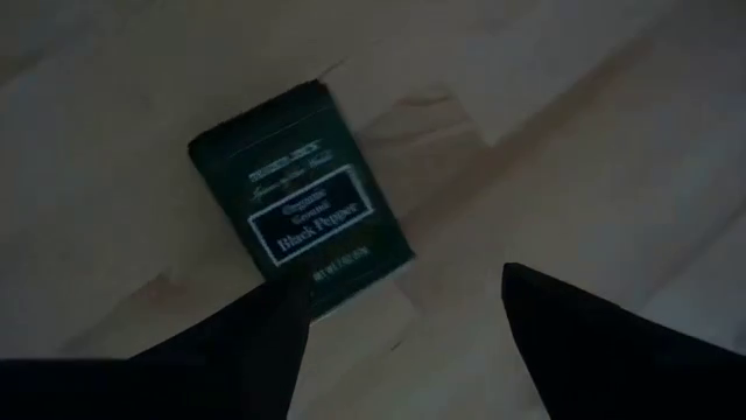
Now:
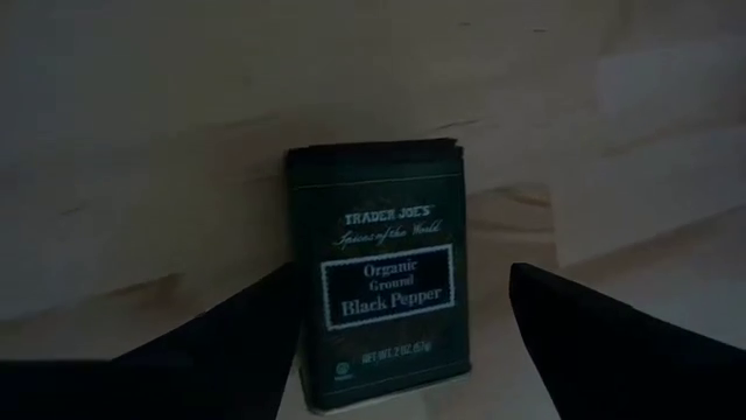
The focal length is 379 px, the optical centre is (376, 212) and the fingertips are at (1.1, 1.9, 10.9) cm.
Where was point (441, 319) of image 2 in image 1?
[367, 226]
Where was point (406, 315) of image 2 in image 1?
[335, 233]
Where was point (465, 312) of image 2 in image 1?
[389, 213]
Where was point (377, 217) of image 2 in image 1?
[275, 167]
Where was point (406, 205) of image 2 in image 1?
[294, 149]
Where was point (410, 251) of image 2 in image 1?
[315, 182]
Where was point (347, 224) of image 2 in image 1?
[254, 181]
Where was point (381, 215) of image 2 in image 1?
[278, 164]
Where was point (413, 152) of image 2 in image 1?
[284, 105]
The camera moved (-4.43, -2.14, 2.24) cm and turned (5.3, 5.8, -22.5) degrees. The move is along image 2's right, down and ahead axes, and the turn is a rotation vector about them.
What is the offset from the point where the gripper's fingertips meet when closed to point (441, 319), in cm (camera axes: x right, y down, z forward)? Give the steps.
Same point in image 1: (367, 226)
Lens distortion: small
With the camera's turn undone = (367, 226) rotated by (-5.3, -5.8, 22.5) degrees = (318, 249)
Shift in x = 318 - 441 = -123 px
Pixels from centre = 318 - 376 = -58 px
Depth = (focal length * move right - pixels from centre * move ahead) / shift = (379 * (-4.43) - (-58) * 2.24) / (-123) = (-1678.97 - (-129.92)) / (-123) = -1549.05 / (-123) = 12.6 cm
Right of the camera = (x - centre x) * depth / focal length = (441 - 376) * 12.6 / 379 = 2.2 cm
Down from the camera = (y - centre y) * depth / focal length = (319 - 212) * 12.6 / 379 = 3.6 cm
From the fingertips = (right, down, depth) - fingertips = (2.2, 3.6, 12.6) - (1.1, 1.9, 10.9) = (1.1, 1.7, 1.7) cm
Would closing now pinch that exact spot? no
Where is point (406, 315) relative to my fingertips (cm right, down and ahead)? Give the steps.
Same point in image 1: (335, 233)
Lens distortion: small
With the camera's turn undone = (335, 233) rotated by (-5.3, -5.8, 22.5) degrees = (284, 243)
Shift in x = 284 - 406 = -122 px
Pixels from centre = 284 - 376 = -92 px
Depth = (focal length * move right - pixels from centre * move ahead) / shift = (379 * (-4.43) - (-92) * 2.24) / (-122) = (-1678.97 - (-206.08)) / (-122) = -1472.89 / (-122) = 12.1 cm
Right of the camera = (x - centre x) * depth / focal length = (406 - 376) * 12.1 / 379 = 1.0 cm
Down from the camera = (y - centre y) * depth / focal length = (315 - 212) * 12.1 / 379 = 3.3 cm
From the fingertips = (right, down, depth) - fingertips = (1.0, 3.3, 12.1) - (1.1, 1.9, 10.9) = (-0.1, 1.4, 1.2) cm
Would closing now pinch that exact spot? maybe
